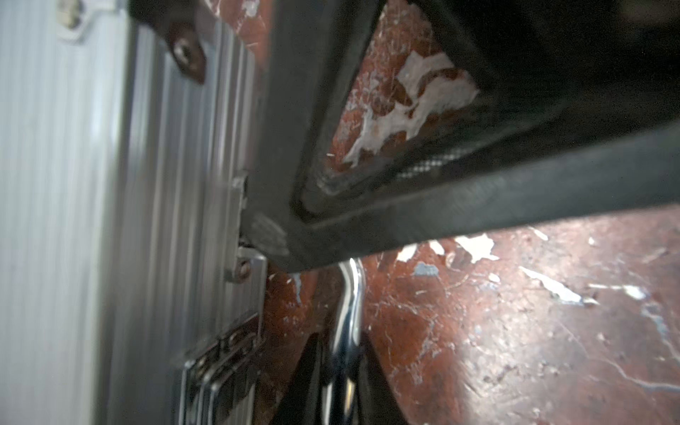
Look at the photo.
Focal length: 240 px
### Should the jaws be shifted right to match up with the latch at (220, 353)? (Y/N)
N.

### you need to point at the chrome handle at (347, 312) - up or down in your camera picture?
Move up in the image.

